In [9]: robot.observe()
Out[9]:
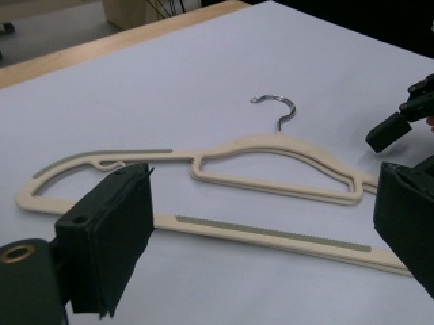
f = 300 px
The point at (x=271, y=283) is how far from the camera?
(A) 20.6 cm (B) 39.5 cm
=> A
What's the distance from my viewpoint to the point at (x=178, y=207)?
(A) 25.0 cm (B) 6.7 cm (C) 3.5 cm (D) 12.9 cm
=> A
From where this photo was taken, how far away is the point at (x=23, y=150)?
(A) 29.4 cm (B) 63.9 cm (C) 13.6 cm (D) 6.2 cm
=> A
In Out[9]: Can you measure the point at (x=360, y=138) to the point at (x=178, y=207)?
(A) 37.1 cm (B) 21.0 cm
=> B
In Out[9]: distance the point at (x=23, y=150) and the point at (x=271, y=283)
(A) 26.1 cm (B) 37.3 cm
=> A
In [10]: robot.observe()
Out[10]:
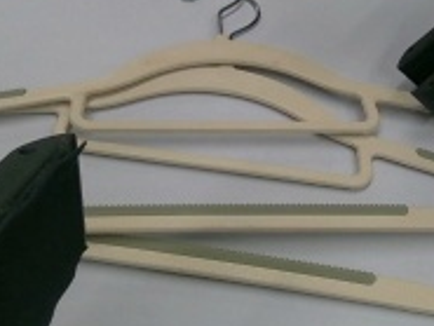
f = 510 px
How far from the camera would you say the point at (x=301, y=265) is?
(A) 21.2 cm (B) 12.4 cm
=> A
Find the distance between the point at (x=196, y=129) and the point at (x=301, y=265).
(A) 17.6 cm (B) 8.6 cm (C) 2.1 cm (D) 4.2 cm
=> B
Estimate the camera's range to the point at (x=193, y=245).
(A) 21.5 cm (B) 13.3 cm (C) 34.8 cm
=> A
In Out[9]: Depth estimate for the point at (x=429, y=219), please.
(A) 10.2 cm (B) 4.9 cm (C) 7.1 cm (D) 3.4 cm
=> C
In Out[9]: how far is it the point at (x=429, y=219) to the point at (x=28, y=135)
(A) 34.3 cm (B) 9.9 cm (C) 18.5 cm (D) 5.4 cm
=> A
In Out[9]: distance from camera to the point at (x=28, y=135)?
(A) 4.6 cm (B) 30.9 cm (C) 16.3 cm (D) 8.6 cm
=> B
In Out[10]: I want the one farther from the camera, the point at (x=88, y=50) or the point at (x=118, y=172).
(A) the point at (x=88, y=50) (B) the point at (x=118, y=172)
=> A
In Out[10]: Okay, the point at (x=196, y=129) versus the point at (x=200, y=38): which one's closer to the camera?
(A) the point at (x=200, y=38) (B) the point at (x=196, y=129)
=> B
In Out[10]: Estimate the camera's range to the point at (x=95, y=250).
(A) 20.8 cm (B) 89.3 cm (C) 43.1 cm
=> A
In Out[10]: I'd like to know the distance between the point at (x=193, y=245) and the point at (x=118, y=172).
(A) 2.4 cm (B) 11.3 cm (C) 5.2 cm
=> C
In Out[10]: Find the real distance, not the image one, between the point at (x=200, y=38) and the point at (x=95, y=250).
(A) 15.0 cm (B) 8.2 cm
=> A
